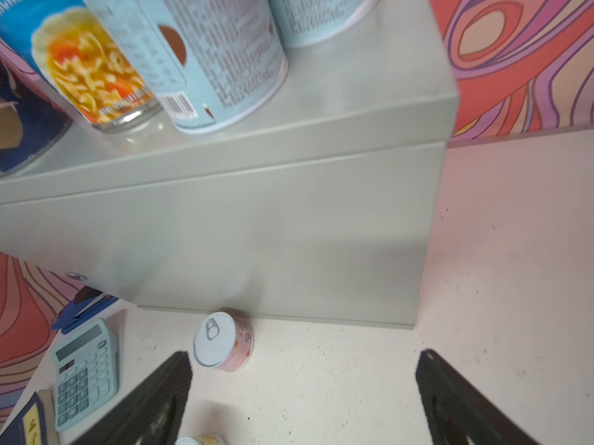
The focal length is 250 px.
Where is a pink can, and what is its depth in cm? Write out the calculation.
Pixel: (225, 336)
Endpoints: (198, 330), (248, 358)
Apparent size = √((248 − 198)² + (358 − 330)²) = 57 px
Actual size ≈ 9.1 cm
Distance from the camera = focal length × actual size / apparent size = 250 × 9.1 / 57 = 39.9 cm
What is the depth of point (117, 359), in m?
0.491
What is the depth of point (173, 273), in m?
0.311
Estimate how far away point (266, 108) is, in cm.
12.5
